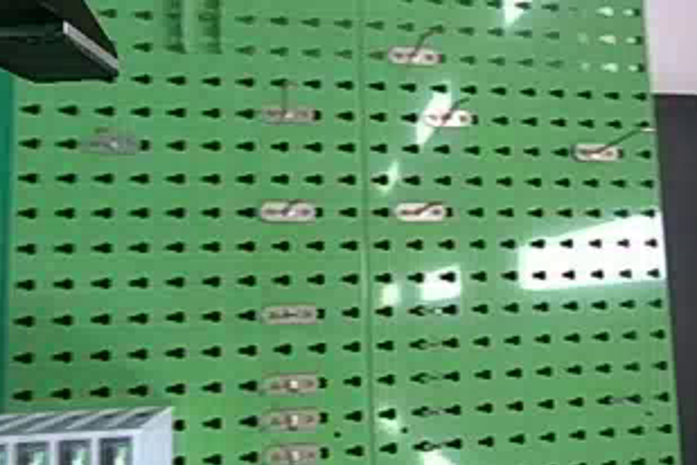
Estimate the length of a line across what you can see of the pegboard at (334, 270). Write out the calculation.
Actual size ≈ 98.5 cm
Edges: (10, 270), (664, 270)
Size in the image = 664 − 10 = 654 px
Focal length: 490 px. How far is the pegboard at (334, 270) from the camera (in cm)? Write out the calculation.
Depth = focal length × actual size ÷ size in the image = 490 × 98.5 ÷ 654 = 73.8 cm
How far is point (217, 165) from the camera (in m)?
0.71
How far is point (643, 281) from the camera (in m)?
0.78
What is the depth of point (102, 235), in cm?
67.9
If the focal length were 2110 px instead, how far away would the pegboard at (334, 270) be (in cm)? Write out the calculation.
Depth = focal length × actual size ÷ size in the image = 2110 × 98.5 ÷ 654 = 317.8 cm
